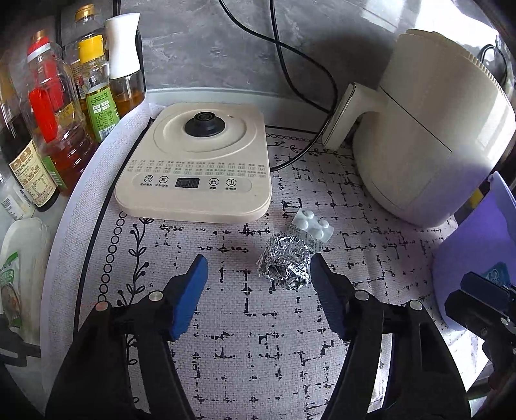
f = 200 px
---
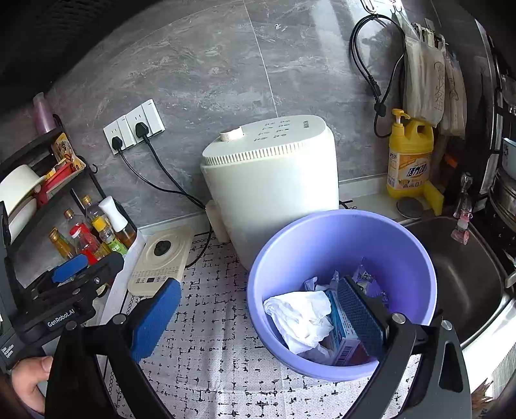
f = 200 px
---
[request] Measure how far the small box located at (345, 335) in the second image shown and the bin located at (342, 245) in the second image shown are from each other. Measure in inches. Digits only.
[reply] 4.9
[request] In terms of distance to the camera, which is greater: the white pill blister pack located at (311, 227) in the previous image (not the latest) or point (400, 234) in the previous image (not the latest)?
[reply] point (400, 234) in the previous image (not the latest)
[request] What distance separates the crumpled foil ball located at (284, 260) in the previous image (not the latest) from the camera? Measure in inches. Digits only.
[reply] 5.6
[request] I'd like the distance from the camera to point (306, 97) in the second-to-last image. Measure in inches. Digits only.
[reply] 12.1
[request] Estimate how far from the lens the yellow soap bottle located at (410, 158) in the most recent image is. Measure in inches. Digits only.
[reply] 14.2
